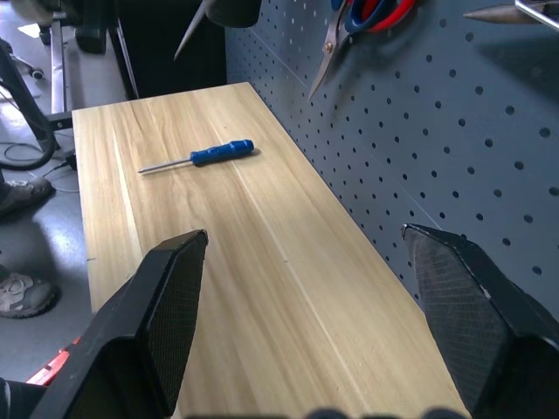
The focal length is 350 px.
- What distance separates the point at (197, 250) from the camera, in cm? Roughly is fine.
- About 10 cm
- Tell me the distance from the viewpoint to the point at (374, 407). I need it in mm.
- About 282 mm
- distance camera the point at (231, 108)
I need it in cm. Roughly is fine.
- About 56 cm
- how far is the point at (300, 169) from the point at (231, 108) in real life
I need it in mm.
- About 177 mm
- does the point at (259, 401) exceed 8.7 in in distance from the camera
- Yes
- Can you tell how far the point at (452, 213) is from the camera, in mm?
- About 269 mm
